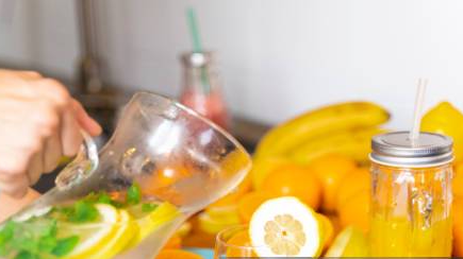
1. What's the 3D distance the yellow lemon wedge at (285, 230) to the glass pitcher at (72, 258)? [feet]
About 1 foot apart.
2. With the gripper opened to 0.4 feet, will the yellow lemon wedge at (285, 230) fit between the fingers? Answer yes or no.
Yes
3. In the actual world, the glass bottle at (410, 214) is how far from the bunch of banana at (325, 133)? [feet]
Somewhere around 1 foot.
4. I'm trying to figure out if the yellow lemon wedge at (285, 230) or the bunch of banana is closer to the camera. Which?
It's the yellow lemon wedge.
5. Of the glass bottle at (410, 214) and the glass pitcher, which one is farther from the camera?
That's the glass bottle.
